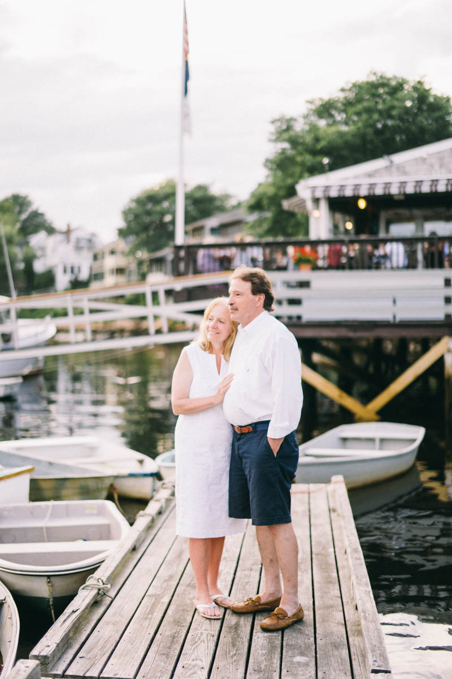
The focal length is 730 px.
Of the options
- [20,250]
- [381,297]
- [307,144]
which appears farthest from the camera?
[20,250]

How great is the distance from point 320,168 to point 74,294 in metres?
25.3

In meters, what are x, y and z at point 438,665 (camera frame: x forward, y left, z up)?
(5.72, -1.67, -2.56)

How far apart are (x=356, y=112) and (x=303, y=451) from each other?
104ft

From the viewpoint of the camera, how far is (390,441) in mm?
12039

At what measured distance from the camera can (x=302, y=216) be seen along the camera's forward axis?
1444 inches

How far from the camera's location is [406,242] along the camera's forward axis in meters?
14.8

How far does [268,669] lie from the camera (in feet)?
11.9

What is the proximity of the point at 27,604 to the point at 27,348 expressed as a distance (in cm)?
814

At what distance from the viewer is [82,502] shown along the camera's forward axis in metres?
7.87

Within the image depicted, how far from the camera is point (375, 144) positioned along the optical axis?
38000 millimetres

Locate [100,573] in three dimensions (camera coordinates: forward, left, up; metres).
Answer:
(4.85, 0.83, -1.56)

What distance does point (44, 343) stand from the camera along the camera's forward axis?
107ft

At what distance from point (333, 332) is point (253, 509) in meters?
10.8

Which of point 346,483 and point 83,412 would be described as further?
point 83,412

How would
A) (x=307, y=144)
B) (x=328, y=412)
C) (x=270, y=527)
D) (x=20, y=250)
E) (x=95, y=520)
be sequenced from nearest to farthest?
1. (x=270, y=527)
2. (x=95, y=520)
3. (x=328, y=412)
4. (x=307, y=144)
5. (x=20, y=250)

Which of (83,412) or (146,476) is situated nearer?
(146,476)

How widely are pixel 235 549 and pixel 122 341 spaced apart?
8.55 meters

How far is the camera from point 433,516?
9.75 m

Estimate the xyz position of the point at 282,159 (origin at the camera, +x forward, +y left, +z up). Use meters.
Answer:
(38.09, -2.98, 9.40)

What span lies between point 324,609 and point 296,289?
10.4 meters

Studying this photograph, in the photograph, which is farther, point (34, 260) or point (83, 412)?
point (34, 260)

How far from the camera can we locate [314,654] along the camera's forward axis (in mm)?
3771
